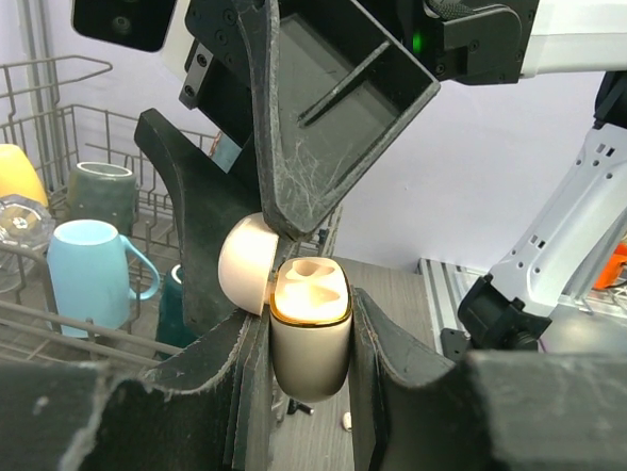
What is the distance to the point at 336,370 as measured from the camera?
11.5 cm

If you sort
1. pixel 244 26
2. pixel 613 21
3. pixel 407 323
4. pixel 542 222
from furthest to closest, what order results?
pixel 407 323 > pixel 542 222 > pixel 613 21 > pixel 244 26

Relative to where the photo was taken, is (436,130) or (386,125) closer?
(386,125)

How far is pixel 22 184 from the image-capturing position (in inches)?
21.51

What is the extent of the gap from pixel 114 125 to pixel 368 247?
20.04 inches

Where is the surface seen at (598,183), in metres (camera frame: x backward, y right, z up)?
(-0.389, 0.271, 0.049)

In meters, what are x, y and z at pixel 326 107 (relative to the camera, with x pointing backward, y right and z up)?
(-0.134, 0.004, 0.041)

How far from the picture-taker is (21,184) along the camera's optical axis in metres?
0.545

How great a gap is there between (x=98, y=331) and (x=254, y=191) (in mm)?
174

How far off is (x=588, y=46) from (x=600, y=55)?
0.018 meters

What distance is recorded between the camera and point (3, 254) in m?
0.432

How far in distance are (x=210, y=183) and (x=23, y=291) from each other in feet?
1.252

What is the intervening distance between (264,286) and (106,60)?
749 millimetres

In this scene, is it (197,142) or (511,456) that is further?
(197,142)

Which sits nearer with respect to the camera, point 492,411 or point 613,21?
point 492,411

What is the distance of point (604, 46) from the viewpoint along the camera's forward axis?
0.299 m

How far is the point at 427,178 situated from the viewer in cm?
72.4

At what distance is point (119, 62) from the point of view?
0.706 metres

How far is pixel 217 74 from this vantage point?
208 millimetres

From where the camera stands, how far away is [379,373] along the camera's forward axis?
0.242 feet

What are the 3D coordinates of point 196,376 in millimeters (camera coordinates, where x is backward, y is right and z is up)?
(-70, -20, -24)

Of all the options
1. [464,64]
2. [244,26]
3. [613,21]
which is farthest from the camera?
[613,21]

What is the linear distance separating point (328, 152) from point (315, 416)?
39.0 cm
